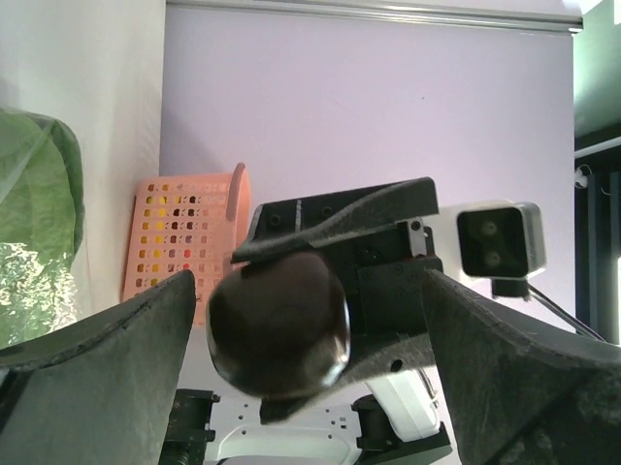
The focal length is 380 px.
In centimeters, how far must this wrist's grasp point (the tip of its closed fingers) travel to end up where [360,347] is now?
6.9

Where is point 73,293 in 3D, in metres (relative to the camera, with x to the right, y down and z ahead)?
(-0.201, 0.050, 0.313)

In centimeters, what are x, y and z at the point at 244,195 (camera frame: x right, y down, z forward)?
(-13.8, -7.6, 75.2)

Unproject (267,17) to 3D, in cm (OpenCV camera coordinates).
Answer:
(-10.1, -47.5, 82.5)

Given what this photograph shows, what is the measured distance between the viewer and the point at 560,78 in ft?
2.867

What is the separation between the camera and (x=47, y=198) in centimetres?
28.7

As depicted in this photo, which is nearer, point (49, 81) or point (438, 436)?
point (49, 81)

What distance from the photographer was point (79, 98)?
1.411 ft

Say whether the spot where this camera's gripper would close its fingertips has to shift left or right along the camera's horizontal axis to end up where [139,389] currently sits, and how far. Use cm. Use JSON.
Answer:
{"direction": "left", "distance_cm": 4.4}

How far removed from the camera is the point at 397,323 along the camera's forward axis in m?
0.225

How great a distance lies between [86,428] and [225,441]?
42.9 cm

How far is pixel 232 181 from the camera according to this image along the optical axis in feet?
1.965

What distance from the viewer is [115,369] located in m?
0.089

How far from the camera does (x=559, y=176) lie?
33.80 inches

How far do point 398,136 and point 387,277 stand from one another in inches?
26.69

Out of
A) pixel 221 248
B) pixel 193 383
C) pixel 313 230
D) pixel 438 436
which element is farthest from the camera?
pixel 193 383

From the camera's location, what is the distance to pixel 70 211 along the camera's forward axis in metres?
0.303

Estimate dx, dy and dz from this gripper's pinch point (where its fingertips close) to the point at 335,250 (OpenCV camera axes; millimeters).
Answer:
(15, -8, 75)

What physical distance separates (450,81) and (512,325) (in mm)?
888

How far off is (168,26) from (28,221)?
0.693 m

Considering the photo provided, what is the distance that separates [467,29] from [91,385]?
1014mm

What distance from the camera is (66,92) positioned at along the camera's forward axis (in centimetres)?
40.5

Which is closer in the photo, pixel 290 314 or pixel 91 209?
pixel 290 314

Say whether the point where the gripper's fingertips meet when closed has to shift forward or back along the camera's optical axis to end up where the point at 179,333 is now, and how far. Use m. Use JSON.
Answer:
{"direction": "back", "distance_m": 0.020}

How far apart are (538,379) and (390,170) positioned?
0.789 metres

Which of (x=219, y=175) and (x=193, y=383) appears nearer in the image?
(x=219, y=175)

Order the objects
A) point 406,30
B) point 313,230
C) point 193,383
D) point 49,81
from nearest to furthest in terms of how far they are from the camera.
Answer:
point 313,230
point 49,81
point 193,383
point 406,30
